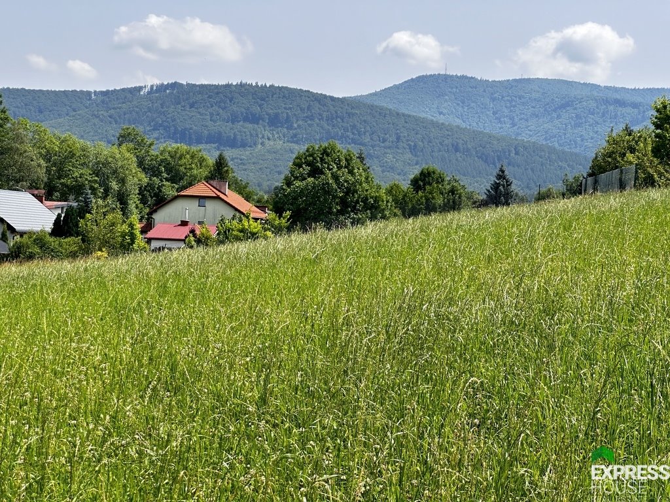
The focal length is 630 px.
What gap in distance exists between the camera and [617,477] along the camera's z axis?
2.88 m

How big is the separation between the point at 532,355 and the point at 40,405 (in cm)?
317

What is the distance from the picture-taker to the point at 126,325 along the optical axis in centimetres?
622

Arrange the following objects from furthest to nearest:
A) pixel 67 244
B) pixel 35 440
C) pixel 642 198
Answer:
1. pixel 67 244
2. pixel 642 198
3. pixel 35 440

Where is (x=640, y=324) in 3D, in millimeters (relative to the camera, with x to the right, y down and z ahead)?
(2032, 489, 4176)

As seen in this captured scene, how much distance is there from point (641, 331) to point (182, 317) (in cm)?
405

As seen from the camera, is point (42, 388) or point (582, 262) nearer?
point (42, 388)

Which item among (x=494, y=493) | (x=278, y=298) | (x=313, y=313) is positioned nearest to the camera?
(x=494, y=493)

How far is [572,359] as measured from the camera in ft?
13.0

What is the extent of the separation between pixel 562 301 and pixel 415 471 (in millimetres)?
2447

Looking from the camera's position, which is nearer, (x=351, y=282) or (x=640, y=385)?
(x=640, y=385)

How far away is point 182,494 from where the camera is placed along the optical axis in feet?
9.87

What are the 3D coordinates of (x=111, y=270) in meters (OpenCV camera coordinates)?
(-3.75, 0.34, 10.56)

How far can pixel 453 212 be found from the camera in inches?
595

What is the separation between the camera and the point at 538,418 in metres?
3.36

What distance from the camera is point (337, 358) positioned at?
13.9ft

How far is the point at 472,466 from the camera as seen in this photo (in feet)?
9.73

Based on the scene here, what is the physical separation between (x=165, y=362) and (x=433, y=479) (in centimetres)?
253

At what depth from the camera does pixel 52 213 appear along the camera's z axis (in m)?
75.8

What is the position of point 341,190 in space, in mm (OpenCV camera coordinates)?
(753, -6638, 68938)

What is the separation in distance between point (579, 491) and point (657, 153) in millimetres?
56623

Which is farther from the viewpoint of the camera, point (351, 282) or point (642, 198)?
point (642, 198)

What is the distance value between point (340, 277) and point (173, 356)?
2.65 meters
